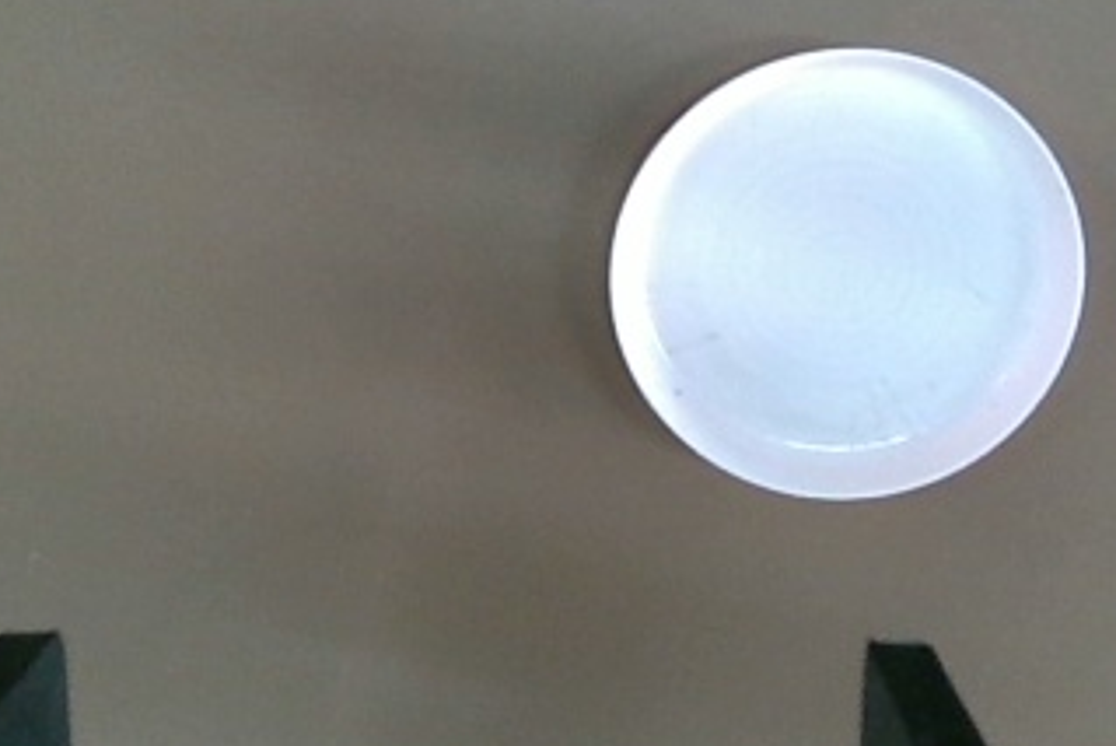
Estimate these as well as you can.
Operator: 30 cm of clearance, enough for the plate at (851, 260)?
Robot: Yes.
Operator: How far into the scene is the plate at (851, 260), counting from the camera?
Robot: ~54.1 cm.
